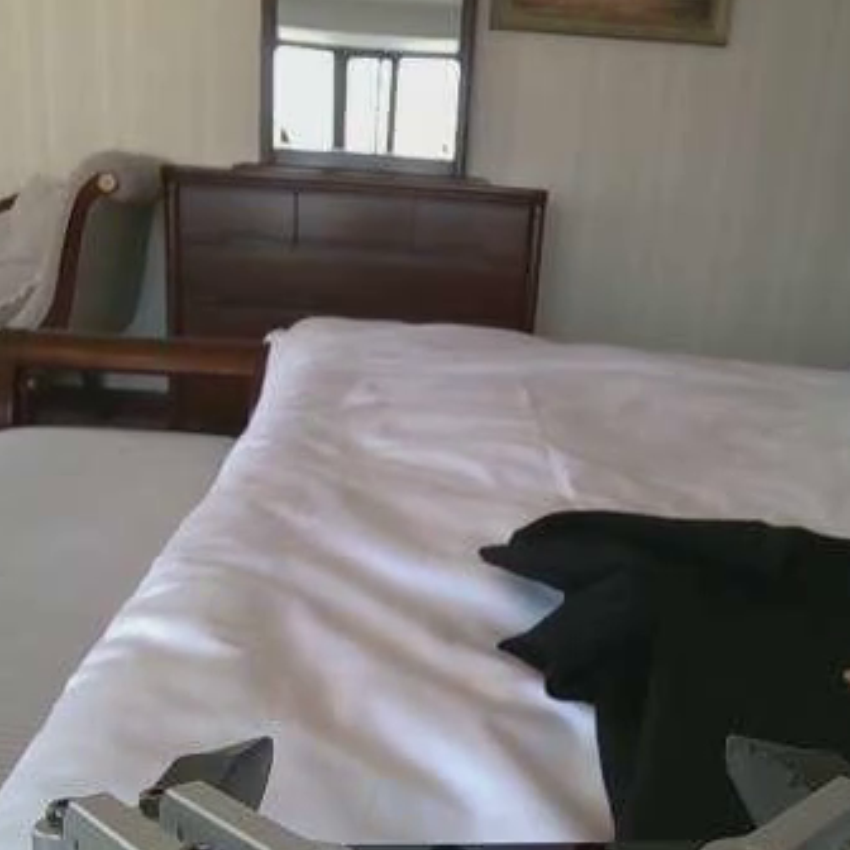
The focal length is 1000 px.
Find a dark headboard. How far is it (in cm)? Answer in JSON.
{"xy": [271, 249], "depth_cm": 302.4}
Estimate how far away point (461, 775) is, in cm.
40.6
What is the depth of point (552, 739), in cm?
42.7
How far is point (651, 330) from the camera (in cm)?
362.7
